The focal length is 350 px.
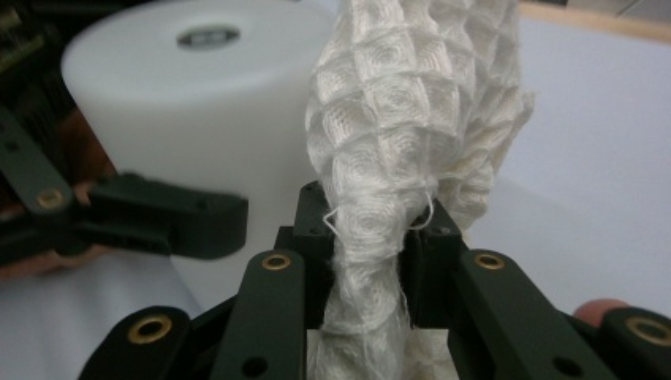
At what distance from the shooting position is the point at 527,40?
32.8 cm

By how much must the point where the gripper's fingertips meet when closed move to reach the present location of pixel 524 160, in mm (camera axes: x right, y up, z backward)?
(113, 25, -107)

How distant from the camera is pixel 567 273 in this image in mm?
165

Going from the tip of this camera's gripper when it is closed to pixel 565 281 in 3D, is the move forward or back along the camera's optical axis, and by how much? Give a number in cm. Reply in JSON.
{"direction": "forward", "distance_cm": 5.0}

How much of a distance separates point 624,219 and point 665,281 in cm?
3.6

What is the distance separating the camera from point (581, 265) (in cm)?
16.6

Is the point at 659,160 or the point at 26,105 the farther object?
the point at 659,160

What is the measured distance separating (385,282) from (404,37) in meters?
0.05

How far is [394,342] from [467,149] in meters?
0.05

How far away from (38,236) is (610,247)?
23.2 cm

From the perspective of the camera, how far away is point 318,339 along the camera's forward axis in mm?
80

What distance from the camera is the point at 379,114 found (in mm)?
73

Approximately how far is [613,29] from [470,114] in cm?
38.6

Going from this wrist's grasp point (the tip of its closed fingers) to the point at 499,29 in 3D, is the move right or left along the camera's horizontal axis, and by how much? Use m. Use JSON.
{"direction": "right", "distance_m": 0.031}

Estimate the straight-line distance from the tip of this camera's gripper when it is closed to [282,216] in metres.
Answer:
0.03

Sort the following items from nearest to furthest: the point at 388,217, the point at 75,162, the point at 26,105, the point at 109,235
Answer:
1. the point at 388,217
2. the point at 109,235
3. the point at 26,105
4. the point at 75,162

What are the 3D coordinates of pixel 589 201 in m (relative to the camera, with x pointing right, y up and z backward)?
(0.142, -0.007, -0.191)

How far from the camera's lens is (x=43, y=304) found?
19.4 centimetres

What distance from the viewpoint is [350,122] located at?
76mm

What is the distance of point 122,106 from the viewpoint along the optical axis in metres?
0.10

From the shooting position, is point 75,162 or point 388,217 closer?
point 388,217

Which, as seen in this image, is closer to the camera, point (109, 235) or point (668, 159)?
point (109, 235)

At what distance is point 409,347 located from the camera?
9.0cm

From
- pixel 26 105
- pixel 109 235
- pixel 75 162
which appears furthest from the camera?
pixel 75 162

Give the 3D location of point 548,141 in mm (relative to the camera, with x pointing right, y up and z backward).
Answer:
(143, 32, -229)

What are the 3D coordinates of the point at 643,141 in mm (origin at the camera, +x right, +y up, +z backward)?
(196, 30, -217)
